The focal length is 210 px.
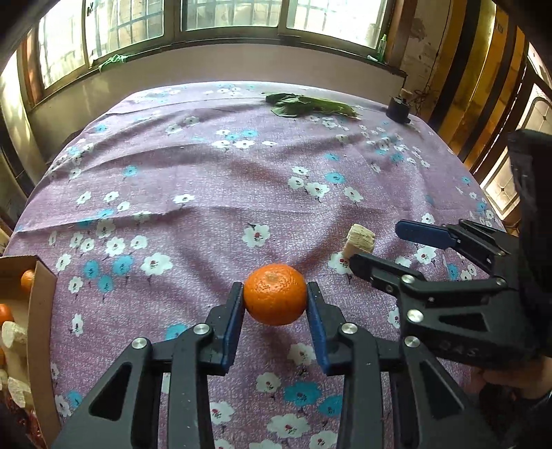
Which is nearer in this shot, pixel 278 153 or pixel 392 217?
pixel 392 217

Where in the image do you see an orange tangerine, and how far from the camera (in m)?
(275, 294), 0.107 m

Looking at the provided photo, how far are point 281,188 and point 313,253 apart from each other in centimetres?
7.9

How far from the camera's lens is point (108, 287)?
0.138m

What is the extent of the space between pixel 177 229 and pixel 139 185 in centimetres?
9.4

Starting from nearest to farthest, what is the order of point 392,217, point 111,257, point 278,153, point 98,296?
point 98,296, point 111,257, point 392,217, point 278,153

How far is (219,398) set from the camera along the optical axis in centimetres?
10.6

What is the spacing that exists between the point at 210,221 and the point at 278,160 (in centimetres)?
11.7

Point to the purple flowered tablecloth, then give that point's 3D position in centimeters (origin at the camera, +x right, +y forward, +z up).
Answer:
[206, 180], at (-7.6, 22.0, 5.8)

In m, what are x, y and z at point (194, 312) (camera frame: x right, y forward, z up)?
(-0.059, 0.140, -0.058)

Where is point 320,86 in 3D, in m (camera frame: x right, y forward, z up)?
(0.251, 0.959, 0.814)

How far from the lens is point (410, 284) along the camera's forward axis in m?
0.093

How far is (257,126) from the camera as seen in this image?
11.98 inches

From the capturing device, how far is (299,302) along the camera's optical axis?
10.8 centimetres

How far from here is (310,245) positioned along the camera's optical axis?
181 mm

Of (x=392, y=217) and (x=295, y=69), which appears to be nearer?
(x=392, y=217)

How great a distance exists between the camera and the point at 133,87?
808mm

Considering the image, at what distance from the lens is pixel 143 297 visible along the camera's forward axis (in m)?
0.141

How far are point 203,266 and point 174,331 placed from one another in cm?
5.8

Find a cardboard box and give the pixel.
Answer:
(39, 311)
